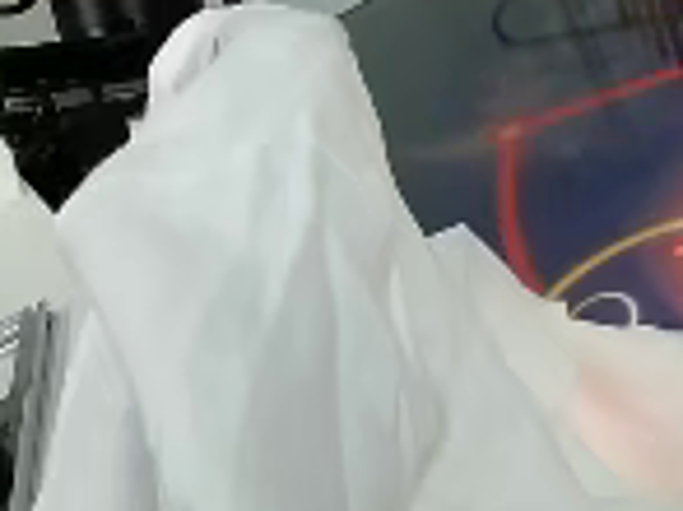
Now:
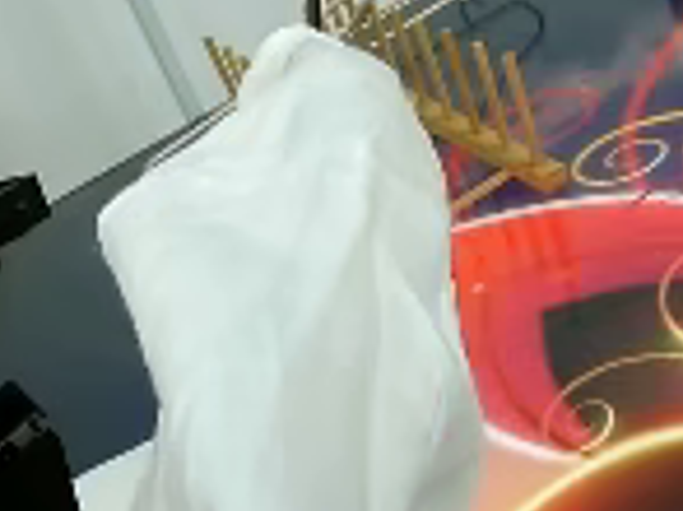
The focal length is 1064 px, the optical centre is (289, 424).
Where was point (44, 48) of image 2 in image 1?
out of view
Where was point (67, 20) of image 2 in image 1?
out of view
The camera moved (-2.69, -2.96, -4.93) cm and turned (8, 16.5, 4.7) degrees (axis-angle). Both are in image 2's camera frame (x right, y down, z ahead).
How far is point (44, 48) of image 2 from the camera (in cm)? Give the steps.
In image 1: out of view, so can't triangulate
Depth by eye ~ 140.1 cm
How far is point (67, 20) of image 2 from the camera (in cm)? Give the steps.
In image 1: out of view, so can't triangulate
Depth by eye ~ 140.0 cm
